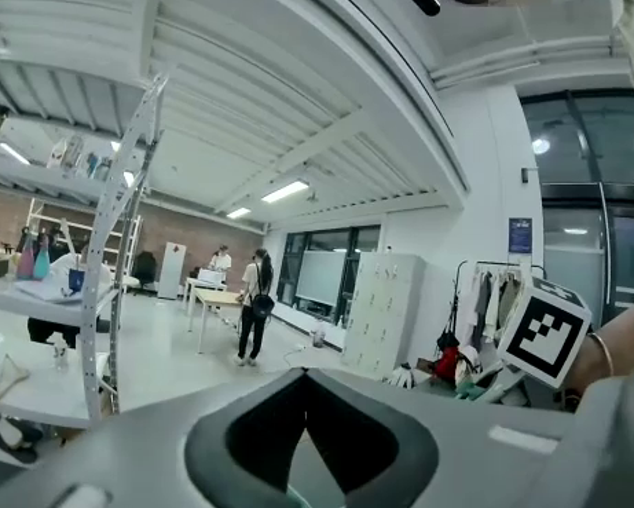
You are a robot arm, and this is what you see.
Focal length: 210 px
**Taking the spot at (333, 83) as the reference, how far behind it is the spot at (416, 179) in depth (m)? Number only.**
1.3

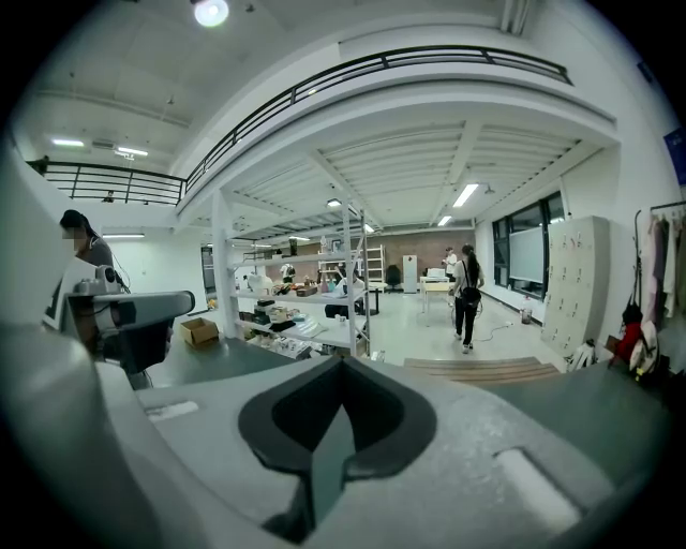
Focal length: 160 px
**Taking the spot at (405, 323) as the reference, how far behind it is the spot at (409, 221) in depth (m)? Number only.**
2.3

